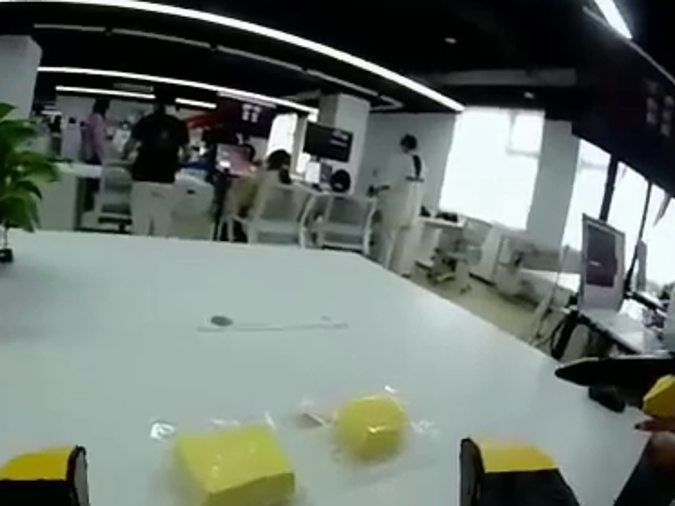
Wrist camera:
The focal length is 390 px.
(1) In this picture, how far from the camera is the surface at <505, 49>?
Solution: 3.55 m from the camera.
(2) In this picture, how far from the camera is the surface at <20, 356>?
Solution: 0.35 m from the camera.
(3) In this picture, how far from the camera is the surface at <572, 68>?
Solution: 3.32 m from the camera.
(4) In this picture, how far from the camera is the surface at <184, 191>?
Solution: 2.94 m from the camera.
